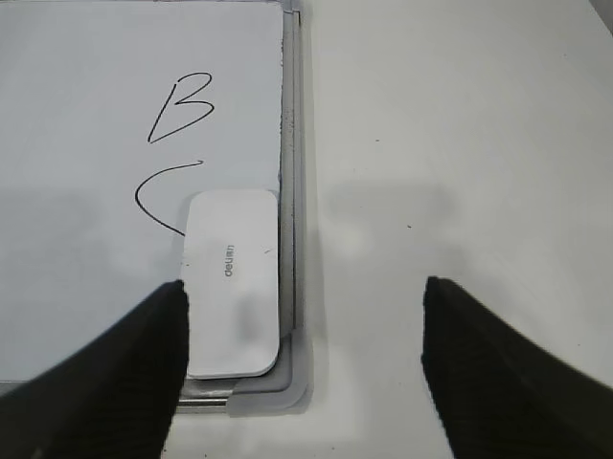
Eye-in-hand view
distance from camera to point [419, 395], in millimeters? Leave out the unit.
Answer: 304
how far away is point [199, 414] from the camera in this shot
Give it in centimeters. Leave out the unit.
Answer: 29.0
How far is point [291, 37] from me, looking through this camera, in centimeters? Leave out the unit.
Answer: 51.0
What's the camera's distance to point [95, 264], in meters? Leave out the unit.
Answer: 0.342
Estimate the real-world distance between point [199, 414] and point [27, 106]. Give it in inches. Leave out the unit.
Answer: 12.9
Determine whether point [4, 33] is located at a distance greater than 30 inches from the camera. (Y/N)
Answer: N
